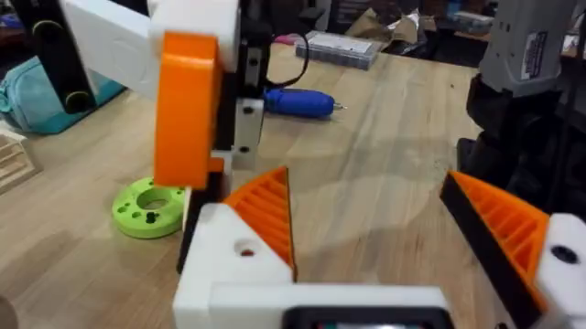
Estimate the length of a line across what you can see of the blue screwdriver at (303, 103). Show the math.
Real size ≈ 4.7 cm
Edges: (302, 116), (305, 89)
Size in the image = sqrt((305 - 302)^2 + (116 - 89)^2) = 27 px
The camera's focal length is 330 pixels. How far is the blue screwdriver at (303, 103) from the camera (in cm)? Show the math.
Depth = focal length * real size / size in the image = 330 * 4.7 / 27 = 57.4 cm
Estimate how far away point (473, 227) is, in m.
0.145
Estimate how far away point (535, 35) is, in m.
0.322
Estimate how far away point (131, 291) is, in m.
0.313
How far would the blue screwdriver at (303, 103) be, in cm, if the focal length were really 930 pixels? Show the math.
Depth = focal length * real size / size in the image = 930 * 4.7 / 27 = 161.9 cm
